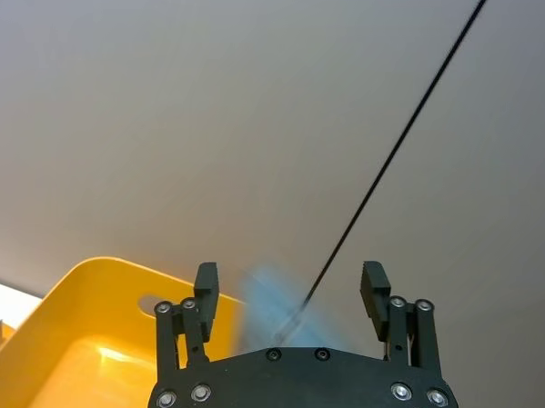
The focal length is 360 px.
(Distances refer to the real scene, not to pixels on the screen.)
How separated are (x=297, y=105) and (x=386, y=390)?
21.4 cm

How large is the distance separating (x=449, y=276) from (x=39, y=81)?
1.311ft

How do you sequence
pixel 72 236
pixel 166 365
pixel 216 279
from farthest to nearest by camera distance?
pixel 72 236 → pixel 216 279 → pixel 166 365

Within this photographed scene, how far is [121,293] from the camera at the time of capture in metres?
0.358

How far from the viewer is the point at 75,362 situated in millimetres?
365

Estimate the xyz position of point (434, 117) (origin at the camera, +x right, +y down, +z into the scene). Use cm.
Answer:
(12.1, -6.5, 26.8)

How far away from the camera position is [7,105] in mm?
304

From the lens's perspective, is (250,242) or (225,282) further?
(225,282)

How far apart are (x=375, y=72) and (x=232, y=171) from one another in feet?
0.453

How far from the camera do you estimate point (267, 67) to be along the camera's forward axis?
0.265m

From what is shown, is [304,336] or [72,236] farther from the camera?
[304,336]

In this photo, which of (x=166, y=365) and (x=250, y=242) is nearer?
(x=166, y=365)

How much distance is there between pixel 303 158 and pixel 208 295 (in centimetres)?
17.1

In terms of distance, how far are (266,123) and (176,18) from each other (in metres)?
0.100

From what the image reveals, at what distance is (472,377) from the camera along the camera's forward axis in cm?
39.6

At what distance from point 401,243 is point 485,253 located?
74mm

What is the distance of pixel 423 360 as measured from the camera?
0.419 ft

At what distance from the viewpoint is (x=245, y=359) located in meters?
0.118

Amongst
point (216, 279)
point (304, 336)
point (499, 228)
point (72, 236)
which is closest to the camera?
point (216, 279)

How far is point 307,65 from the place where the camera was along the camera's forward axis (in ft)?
0.857

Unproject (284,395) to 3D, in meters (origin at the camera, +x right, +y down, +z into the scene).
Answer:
(0.004, 0.058, 0.108)

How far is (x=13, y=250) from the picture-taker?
38.4 centimetres

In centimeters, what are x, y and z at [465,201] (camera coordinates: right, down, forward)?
(16.0, -0.2, 29.7)
